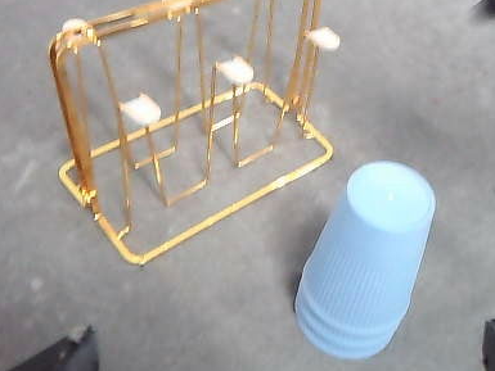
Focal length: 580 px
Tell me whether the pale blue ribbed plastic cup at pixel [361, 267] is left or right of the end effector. I'd say right.
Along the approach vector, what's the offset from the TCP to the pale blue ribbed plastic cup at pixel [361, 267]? 23.5 centimeters from the fingertips.
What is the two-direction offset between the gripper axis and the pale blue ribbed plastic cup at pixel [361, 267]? You'd move 4.4 centimeters right and 10.3 centimeters down.
